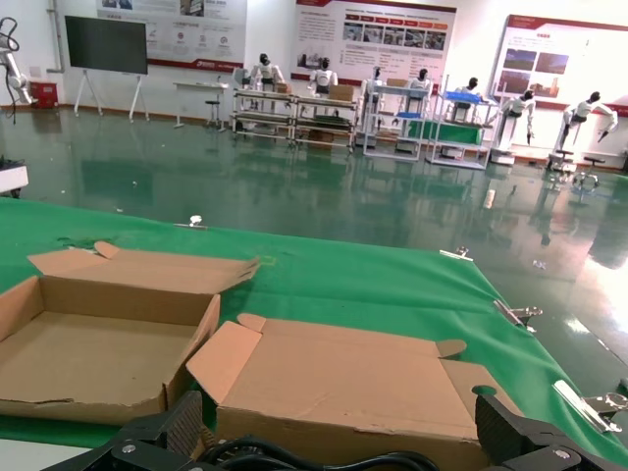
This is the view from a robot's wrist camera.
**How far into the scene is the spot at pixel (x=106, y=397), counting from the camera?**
38.5 centimeters.

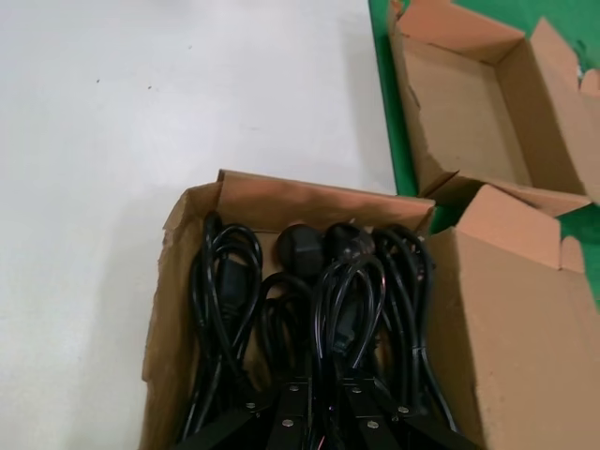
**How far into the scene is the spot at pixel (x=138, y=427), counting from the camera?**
21.7 centimeters.

